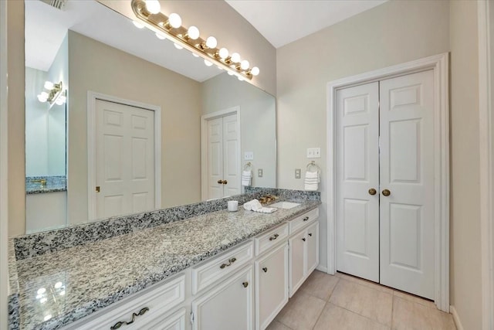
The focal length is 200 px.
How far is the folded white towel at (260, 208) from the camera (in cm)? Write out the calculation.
Endpoints: (244, 203), (276, 210)
True size ≈ 29.4 cm
Size in pixels = sqrt((276 - 244)^2 + (210 - 203)^2) = 33 px
Distance from the camera = focal length * true size / size in pixels = 200 * 29.4 / 33 = 178.2 cm
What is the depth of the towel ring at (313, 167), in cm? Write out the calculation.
Endpoints: (305, 169), (320, 169)
True size ≈ 16.1 cm
Size in pixels = 320 - 305 = 15 px
Distance from the camera = focal length * true size / size in pixels = 200 * 16.1 / 15 = 214.7 cm
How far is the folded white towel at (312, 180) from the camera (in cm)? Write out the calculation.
Endpoints: (311, 171), (311, 190)
True size ≈ 20.9 cm
Size in pixels = 190 - 171 = 19 px
Distance from the camera = focal length * true size / size in pixels = 200 * 20.9 / 19 = 220.0 cm
